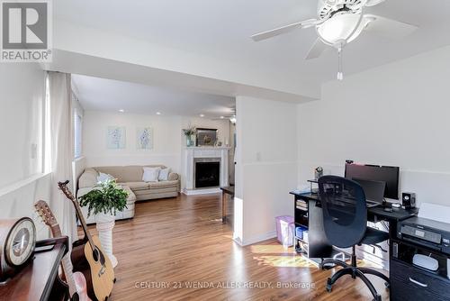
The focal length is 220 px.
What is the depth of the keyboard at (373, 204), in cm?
224.8
